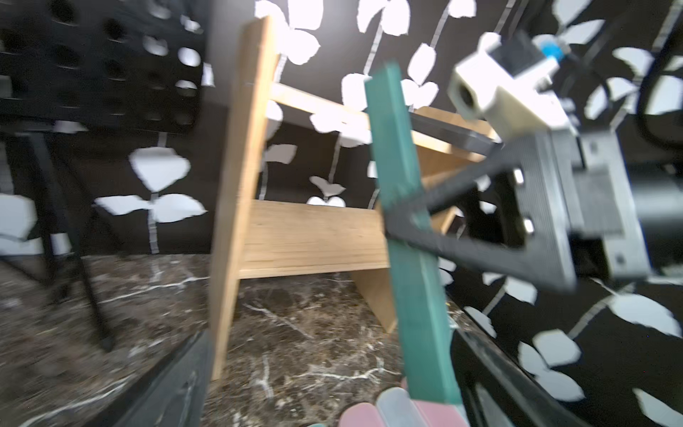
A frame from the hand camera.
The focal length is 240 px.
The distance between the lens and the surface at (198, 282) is 0.537 metres.
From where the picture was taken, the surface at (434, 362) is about 0.113 metres away.
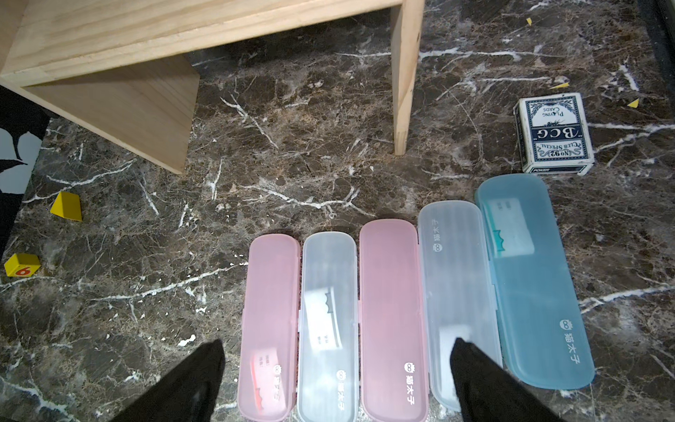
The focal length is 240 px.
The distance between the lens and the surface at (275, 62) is 0.442 metres.
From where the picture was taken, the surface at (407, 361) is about 0.272 metres away.
